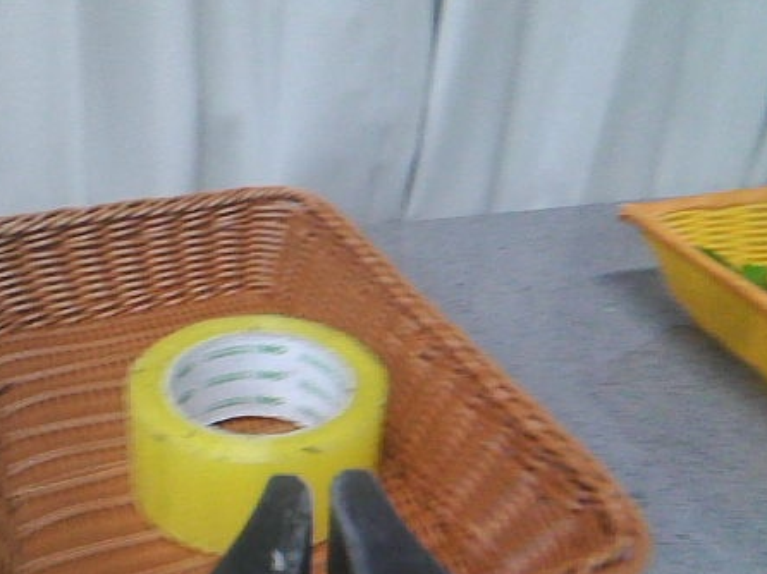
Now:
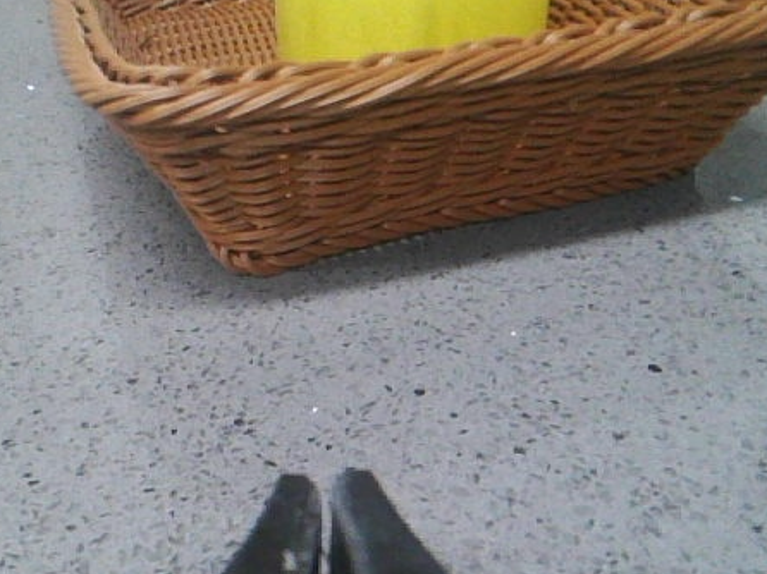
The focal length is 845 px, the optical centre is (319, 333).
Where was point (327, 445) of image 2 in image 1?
out of view
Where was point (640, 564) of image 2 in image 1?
out of view
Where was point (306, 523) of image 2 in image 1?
on the gripper
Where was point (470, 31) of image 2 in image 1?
hidden
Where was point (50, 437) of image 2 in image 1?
out of view
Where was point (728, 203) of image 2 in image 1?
out of view
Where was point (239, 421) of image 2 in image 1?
out of view
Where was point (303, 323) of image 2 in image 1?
out of view
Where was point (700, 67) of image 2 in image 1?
out of view
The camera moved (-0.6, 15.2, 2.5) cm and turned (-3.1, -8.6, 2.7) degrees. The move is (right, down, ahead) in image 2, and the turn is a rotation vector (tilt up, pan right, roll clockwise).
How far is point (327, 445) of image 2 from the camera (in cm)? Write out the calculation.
Same point in image 1: out of view, so can't triangulate
Depth by eye ≈ 19.6 cm
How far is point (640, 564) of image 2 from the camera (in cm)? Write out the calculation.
Same point in image 1: out of view, so can't triangulate
Depth by eye ≈ 16.5 cm
